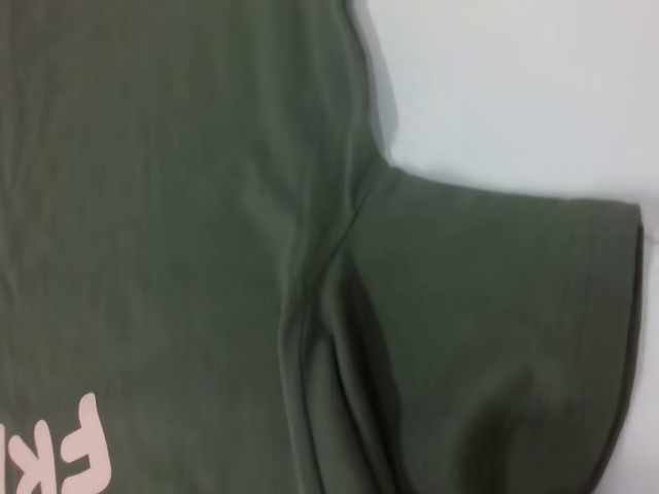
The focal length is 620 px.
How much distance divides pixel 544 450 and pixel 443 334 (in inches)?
1.91

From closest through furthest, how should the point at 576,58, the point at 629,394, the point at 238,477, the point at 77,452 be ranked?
the point at 629,394 < the point at 576,58 < the point at 238,477 < the point at 77,452

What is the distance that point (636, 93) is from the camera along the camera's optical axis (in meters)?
0.207

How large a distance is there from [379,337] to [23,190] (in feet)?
0.845

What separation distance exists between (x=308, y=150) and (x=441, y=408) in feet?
0.393

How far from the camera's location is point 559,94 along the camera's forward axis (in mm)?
220

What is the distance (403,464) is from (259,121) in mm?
162

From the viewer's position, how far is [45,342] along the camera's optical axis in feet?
1.091

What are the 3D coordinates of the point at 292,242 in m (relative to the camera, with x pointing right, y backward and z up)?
(-0.017, -0.254, 0.003)

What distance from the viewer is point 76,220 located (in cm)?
34.2

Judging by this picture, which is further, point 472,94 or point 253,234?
point 253,234

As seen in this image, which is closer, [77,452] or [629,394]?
[629,394]

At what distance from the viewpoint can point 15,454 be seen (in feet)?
1.065

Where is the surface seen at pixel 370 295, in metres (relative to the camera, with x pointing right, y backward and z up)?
(0.013, -0.236, -0.018)

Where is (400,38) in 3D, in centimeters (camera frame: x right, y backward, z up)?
(2.7, -26.0, 8.7)

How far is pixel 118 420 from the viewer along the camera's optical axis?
29.2 centimetres

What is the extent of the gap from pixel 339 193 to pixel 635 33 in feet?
0.387

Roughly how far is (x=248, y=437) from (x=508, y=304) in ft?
0.382

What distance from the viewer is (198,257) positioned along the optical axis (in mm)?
289

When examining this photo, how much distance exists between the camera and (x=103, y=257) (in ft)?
1.062

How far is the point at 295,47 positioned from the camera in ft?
0.942

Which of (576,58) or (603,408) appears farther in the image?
(576,58)

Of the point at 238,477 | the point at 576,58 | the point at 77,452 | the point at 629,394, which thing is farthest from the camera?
the point at 77,452
